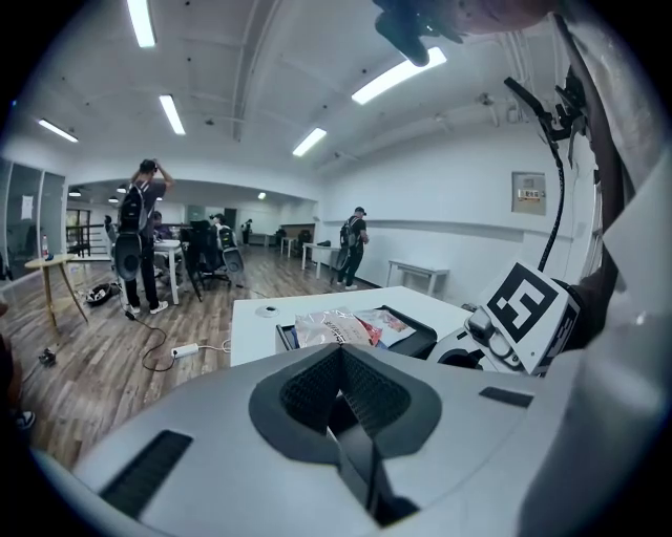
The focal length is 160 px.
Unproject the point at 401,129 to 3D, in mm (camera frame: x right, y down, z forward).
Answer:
(1178, -2564, 2305)

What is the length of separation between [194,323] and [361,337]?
186.9 cm

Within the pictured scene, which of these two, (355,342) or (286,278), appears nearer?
(355,342)

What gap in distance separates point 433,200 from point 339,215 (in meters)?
2.512

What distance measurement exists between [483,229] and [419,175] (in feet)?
4.683

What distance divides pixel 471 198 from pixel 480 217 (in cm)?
31.0

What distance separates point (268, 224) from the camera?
532.5cm

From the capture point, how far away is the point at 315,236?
16.885 ft

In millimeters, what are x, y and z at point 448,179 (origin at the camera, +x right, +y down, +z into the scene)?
(1760, -1385, 2052)

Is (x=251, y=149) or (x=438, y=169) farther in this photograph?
(x=251, y=149)

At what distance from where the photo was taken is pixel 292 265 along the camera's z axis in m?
4.394

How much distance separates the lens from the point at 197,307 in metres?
1.500

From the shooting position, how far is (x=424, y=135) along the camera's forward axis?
2.218m

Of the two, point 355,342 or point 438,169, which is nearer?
point 355,342

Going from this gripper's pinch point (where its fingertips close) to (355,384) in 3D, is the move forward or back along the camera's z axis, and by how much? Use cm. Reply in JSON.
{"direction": "back", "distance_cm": 2.3}

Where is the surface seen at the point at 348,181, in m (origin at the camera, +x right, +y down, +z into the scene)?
(0.254, -2.250, 3.929)

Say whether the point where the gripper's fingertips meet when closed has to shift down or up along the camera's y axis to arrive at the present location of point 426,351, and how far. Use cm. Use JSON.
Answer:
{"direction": "down", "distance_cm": 9.1}

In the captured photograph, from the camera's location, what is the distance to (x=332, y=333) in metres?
0.199

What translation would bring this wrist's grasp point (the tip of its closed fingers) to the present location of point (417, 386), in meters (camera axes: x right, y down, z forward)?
(0.027, 0.000, -0.054)

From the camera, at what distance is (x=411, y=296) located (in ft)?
2.317

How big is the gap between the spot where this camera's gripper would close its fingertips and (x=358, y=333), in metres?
0.112

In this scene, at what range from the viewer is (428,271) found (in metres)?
1.947

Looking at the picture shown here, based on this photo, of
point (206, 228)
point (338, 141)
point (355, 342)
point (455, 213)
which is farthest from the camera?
point (338, 141)

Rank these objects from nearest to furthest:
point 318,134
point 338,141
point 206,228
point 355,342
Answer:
1. point 355,342
2. point 206,228
3. point 318,134
4. point 338,141

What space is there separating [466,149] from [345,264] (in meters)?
2.899

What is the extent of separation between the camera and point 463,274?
203.9 cm

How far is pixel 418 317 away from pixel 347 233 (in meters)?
2.647
